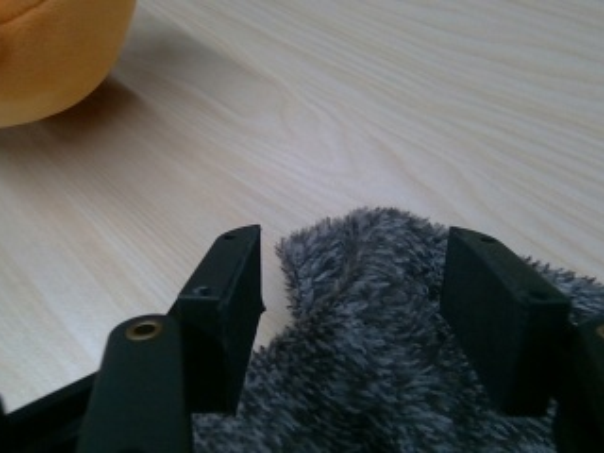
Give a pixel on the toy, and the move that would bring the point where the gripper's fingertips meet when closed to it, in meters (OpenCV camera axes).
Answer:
(6, 57), offset (-0.134, -0.077, 0.060)

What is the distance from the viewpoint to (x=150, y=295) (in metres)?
0.166

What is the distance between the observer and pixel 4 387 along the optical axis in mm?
152

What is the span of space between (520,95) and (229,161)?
0.496ft

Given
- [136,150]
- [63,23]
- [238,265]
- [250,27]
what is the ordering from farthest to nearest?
[250,27]
[136,150]
[63,23]
[238,265]

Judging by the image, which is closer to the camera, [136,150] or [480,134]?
[480,134]

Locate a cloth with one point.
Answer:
(367,319)

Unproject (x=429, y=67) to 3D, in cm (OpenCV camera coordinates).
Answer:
(7.1, -8.9, 22.6)

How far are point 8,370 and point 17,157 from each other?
0.121 metres

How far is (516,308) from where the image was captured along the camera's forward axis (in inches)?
2.73

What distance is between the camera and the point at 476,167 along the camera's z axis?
0.602 ft

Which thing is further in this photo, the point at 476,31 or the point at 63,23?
the point at 476,31

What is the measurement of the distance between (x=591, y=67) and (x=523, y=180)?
0.092m

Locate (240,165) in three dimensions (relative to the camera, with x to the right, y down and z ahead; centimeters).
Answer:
(-3.0, -3.0, 20.1)

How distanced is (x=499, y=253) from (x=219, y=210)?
12.9cm

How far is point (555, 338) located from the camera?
0.068 m

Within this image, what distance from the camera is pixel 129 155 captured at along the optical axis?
8.40 inches

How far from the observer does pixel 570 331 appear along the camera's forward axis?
2.61 inches

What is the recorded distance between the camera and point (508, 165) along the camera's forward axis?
182mm
